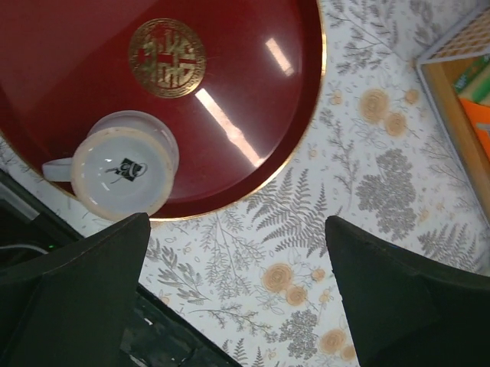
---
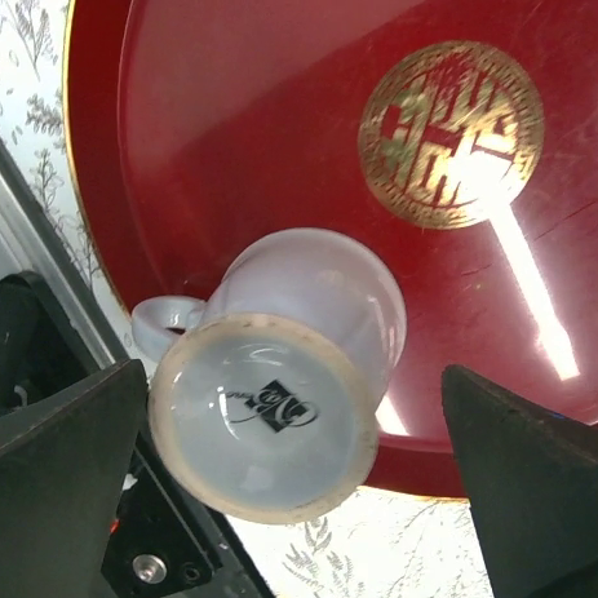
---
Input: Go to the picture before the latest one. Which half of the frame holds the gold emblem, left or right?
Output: left
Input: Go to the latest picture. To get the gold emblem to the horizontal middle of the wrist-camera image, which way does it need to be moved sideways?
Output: left
